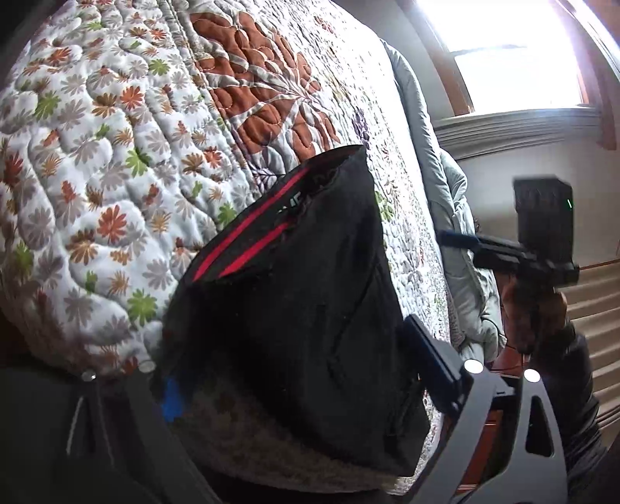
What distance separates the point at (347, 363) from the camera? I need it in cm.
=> roughly 15.7 centimeters
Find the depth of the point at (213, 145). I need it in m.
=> roughly 0.115 meters
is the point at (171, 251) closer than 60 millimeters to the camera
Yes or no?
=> no
